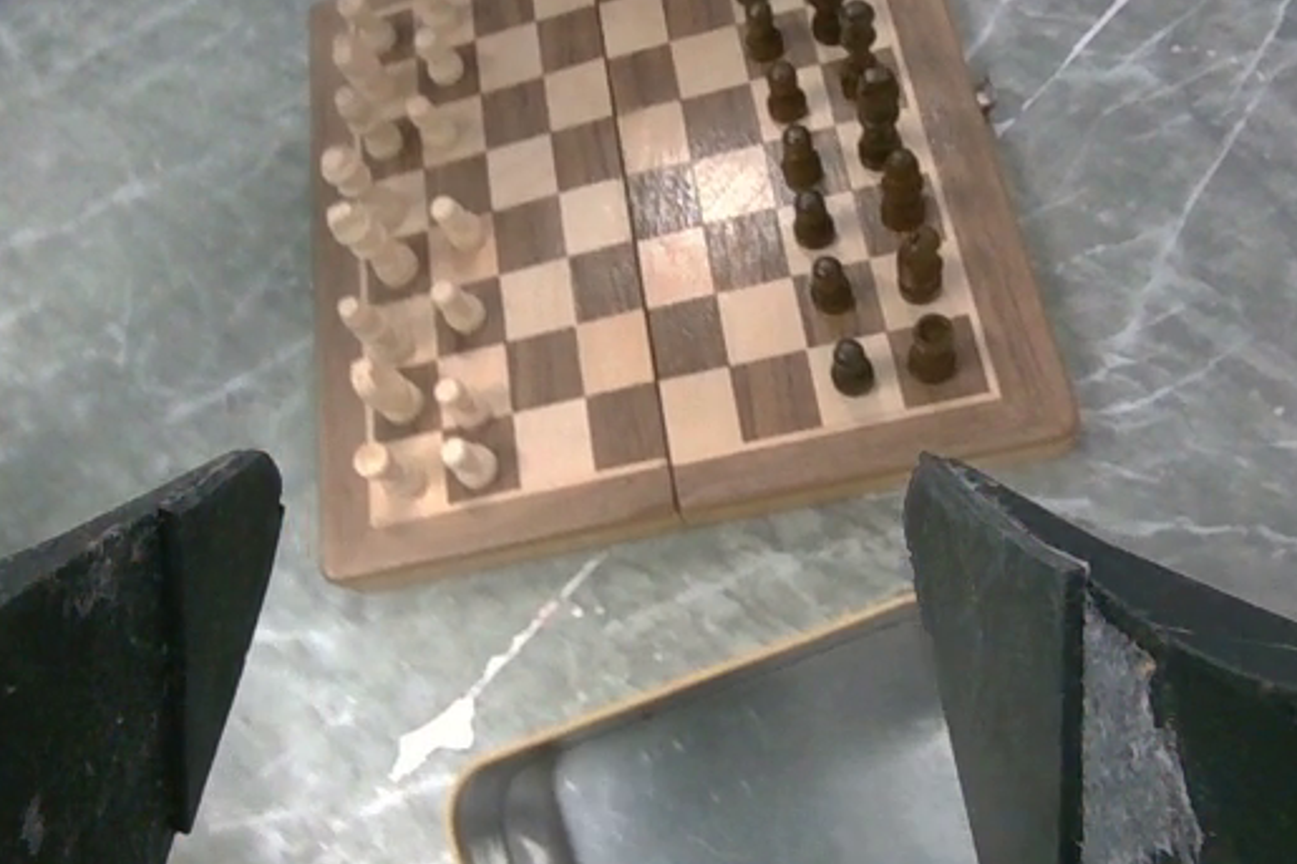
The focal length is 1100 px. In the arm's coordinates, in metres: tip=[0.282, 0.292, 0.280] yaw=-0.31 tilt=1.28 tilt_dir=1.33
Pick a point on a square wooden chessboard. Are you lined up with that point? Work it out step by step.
Square wooden chessboard: pixel (645, 358)
Going straight down, the gripper lands at: (795, 684)
Offset right in the image ≈ -0.048 m
Offset up in the image ≈ 0.120 m
Image right, in the arm's axes = (cos(yaw), sin(yaw)) = (cos(-0.31), sin(-0.31)) = (0.952, -0.305)
Image up, in the arm's axes = (-sin(yaw), cos(yaw)) = (0.305, 0.952)
Move = offset right * image right + offset up * image up = -0.048 * (0.952, -0.305) + 0.120 * (0.305, 0.952) = (-0.009, 0.129) m
Target = tip + move = (0.282, 0.292) + (-0.009, 0.129) = (0.273, 0.421) m
Distance to move = sqrt((-0.009)^2 + 0.129^2) = 0.129 m
Lined up (within 0.02 m)? 0.129 >= 0.02, so no
